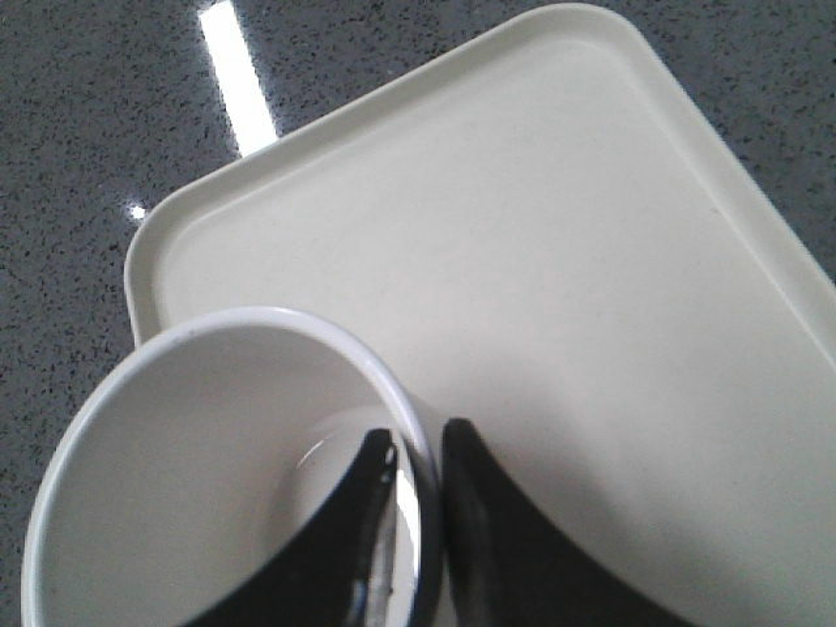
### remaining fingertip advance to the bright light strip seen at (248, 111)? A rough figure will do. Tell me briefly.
Estimated 206 mm.

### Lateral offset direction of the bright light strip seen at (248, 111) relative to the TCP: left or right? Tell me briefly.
Should be left.

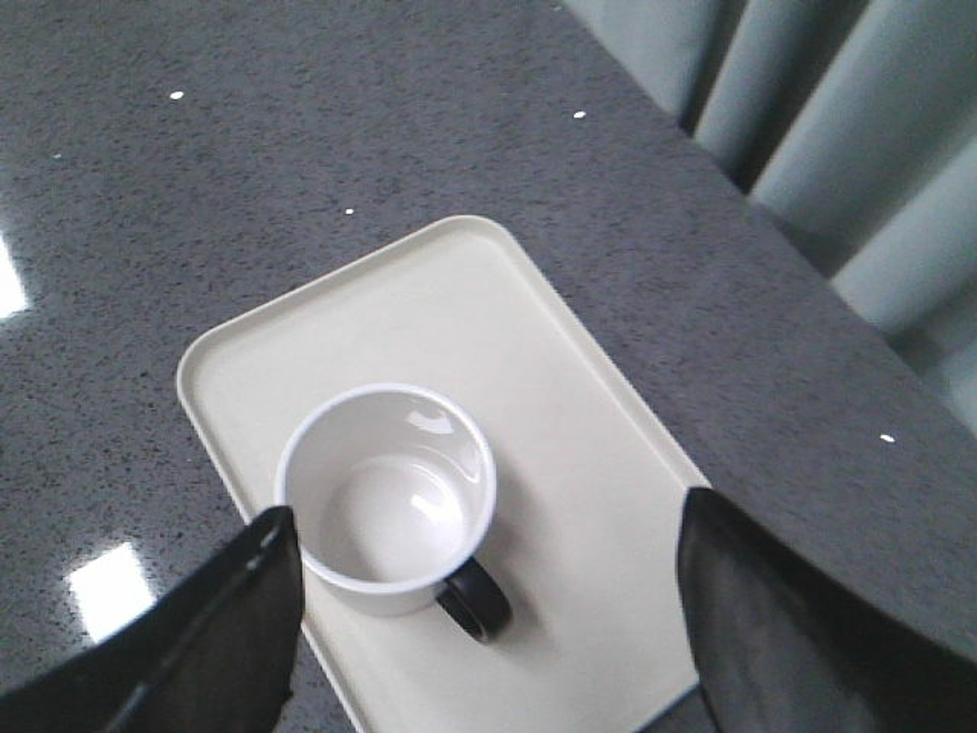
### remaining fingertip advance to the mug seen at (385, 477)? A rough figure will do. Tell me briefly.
Estimated 263 mm.

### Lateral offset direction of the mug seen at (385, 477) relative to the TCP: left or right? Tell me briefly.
Should be left.

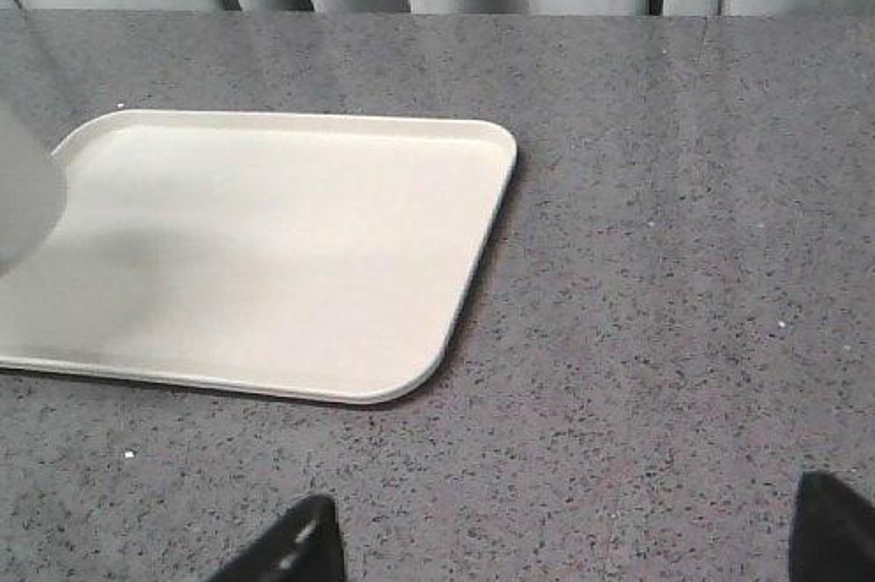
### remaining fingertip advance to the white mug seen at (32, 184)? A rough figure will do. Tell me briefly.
Estimated 298 mm.

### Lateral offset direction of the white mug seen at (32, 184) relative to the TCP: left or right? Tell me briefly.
Should be left.

